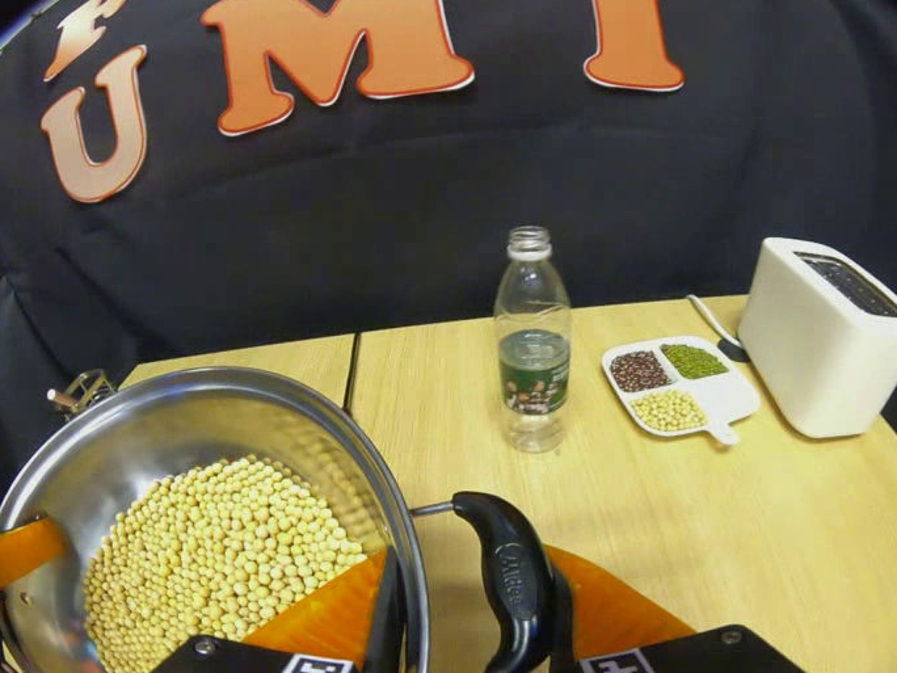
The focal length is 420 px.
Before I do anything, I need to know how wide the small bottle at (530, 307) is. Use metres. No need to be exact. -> 0.06 metres
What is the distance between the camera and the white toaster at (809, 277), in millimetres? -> 293 millimetres
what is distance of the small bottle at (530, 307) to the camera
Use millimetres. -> 287 millimetres
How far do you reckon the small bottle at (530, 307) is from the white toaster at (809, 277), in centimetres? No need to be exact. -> 29 centimetres
